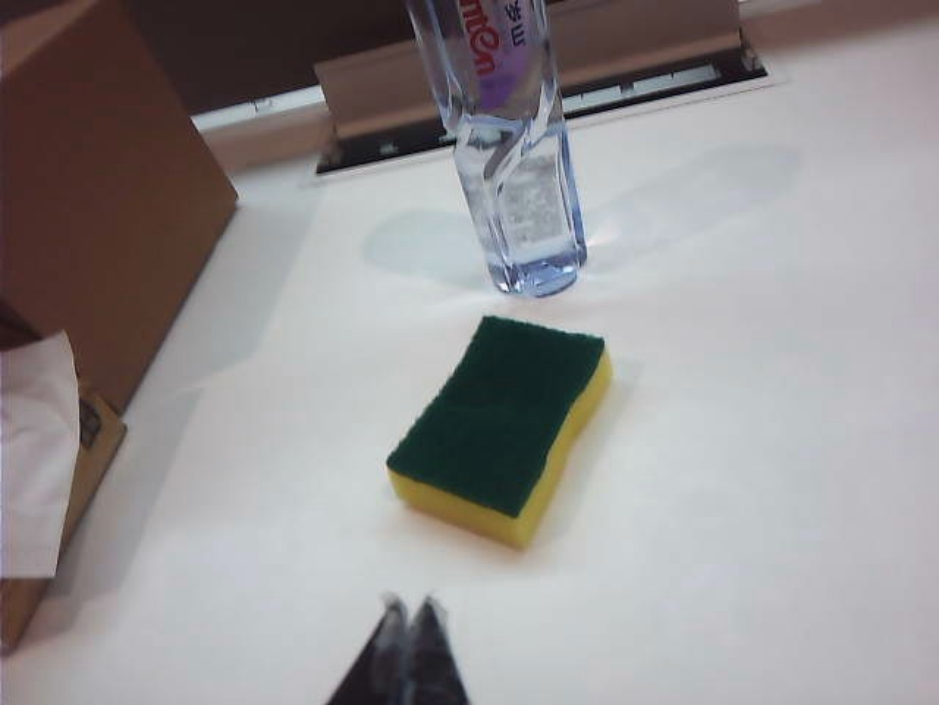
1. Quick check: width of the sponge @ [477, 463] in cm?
6.7 centimetres wide.
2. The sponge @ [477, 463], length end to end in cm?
Somewhere around 10.6 centimetres.
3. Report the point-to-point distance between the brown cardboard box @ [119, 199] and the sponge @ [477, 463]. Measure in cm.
That's roughly 31.2 centimetres.
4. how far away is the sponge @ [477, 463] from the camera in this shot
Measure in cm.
I'd say 29.3 centimetres.
